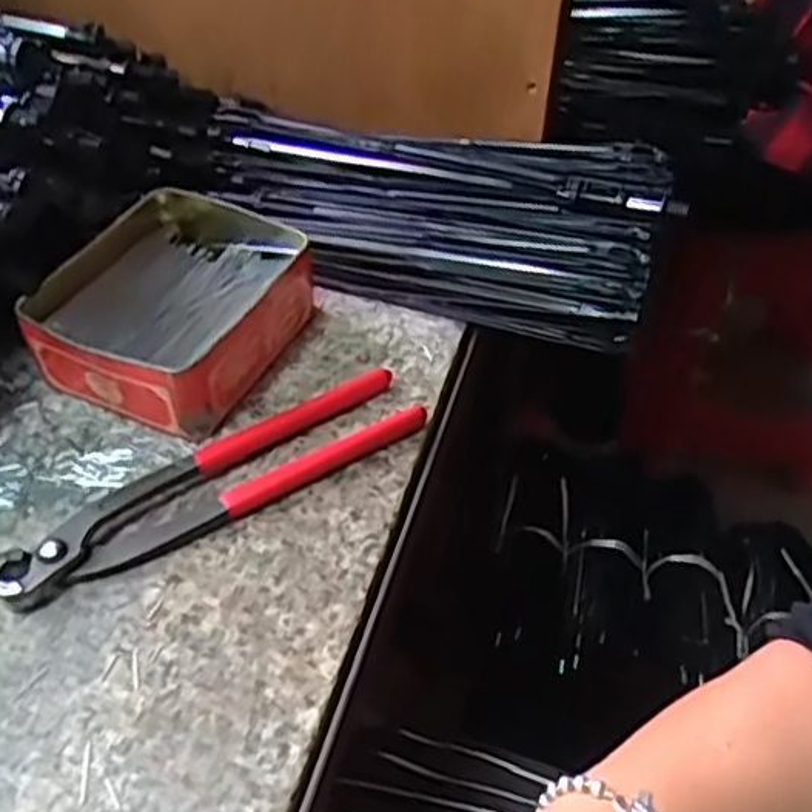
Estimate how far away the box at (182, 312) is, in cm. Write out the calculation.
Edge pixels: (253, 212), (84, 400)
True span ≈ 12.8 cm
Span in pixels = √((253 − 84)² + (400 − 212)²) = 253 px
Focal length ≈ 890 px
Depth = focal length × true span / span in pixels = 890 × 12.8 / 253 = 45.0 cm
